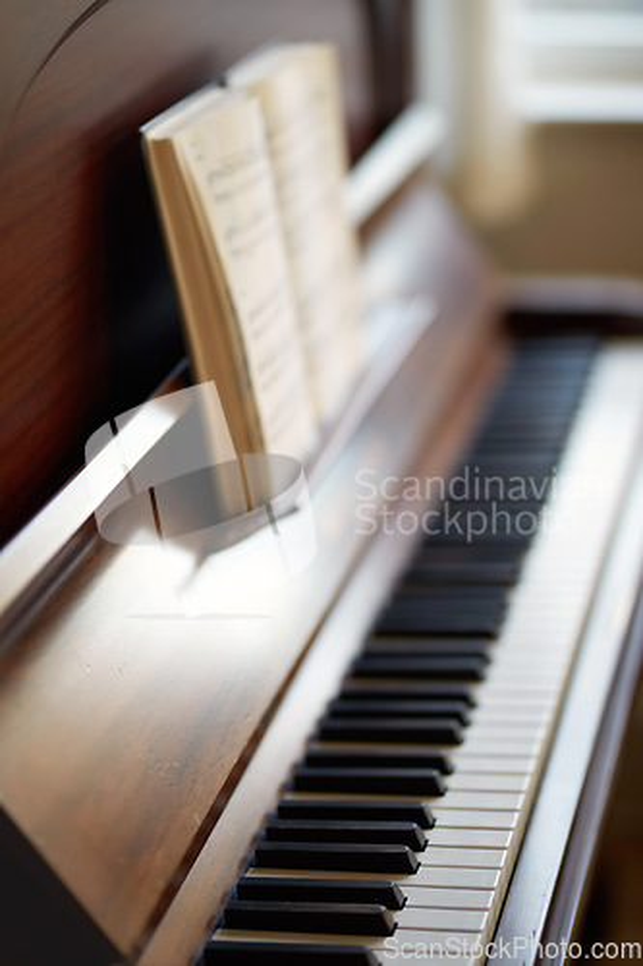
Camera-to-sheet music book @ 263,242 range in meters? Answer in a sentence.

The z-distance from the camera to the sheet music book @ 263,242 is 1.13m.

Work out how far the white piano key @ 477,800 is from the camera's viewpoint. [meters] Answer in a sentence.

Seen from the camera, the white piano key @ 477,800 lies at a depth of 1.05m.

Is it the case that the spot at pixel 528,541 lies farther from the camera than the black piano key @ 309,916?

Yes

